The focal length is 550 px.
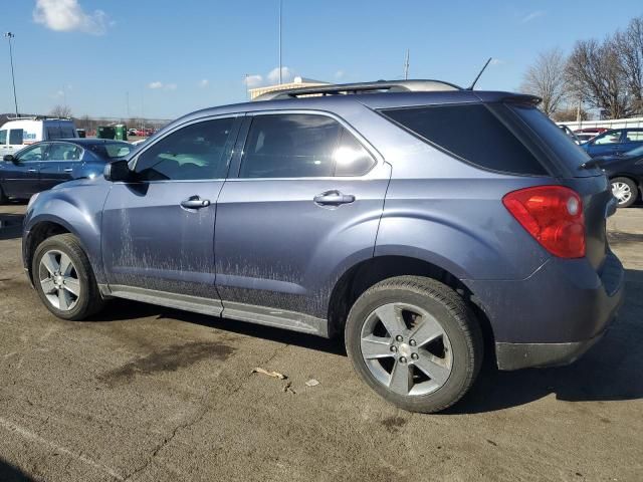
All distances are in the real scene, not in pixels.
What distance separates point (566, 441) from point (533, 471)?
0.37 m

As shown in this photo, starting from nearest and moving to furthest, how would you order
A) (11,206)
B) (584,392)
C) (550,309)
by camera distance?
(550,309) < (584,392) < (11,206)

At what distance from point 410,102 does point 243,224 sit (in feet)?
4.28

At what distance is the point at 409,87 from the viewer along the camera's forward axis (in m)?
3.42

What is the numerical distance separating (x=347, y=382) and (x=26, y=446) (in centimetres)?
185

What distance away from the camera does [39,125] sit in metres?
17.9

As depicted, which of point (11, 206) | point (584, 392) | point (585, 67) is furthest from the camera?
point (585, 67)

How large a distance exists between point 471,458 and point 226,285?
1897 mm

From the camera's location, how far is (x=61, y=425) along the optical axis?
303 cm

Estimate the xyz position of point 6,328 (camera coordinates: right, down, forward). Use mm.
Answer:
(-2618, 731, 4535)

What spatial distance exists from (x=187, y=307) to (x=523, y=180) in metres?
2.49

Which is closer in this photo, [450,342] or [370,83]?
[450,342]

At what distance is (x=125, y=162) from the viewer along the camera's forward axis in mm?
4199

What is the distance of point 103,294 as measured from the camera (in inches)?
176

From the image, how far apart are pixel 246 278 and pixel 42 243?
7.20ft

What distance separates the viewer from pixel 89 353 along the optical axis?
13.2 ft

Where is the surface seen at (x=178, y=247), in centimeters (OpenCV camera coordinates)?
(-102, 5, 389)

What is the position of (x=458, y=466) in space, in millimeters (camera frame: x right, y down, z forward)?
(669, 1101, 2662)

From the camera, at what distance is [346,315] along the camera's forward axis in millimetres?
3551

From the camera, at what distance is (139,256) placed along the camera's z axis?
4.13 m

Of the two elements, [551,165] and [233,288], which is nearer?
[551,165]

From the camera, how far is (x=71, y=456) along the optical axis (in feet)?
8.98

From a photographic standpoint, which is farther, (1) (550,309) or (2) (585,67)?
(2) (585,67)
